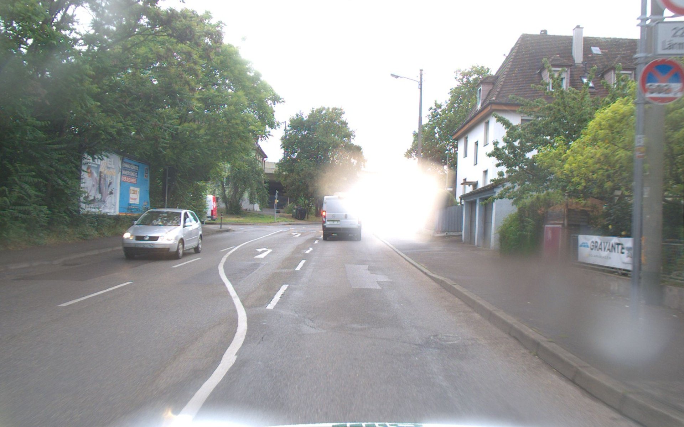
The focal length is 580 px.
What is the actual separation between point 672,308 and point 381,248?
606 inches

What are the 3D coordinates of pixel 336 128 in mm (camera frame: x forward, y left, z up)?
(75651, 1451, 10193)

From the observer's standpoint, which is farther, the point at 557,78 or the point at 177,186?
the point at 177,186

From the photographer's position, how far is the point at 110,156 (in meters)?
24.1

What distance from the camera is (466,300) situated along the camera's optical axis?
9.92m

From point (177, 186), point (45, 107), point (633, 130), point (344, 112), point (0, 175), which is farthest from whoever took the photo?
point (344, 112)

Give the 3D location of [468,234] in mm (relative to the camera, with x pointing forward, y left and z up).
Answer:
(28815, -6050, -1177)

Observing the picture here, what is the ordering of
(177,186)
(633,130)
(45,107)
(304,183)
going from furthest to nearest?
(304,183) > (177,186) > (45,107) > (633,130)

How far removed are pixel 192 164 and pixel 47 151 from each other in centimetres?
1409

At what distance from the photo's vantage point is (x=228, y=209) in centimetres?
6512

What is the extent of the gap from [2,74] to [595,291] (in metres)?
14.3

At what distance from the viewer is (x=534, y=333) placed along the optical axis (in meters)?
6.71

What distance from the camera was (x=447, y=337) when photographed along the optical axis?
7198mm

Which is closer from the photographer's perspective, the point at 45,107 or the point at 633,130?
the point at 633,130

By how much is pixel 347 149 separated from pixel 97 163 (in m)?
54.0

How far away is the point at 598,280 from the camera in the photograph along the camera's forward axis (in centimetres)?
1156

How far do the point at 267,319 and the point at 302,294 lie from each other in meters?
2.55

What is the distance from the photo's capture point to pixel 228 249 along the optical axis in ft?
71.1

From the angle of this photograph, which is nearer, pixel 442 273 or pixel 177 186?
pixel 442 273

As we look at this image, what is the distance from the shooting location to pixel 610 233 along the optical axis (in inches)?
510

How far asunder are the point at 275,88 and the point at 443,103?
34780mm

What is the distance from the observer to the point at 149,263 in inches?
666

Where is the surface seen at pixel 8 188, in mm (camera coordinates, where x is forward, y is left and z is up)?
(17531, 10332, 637)
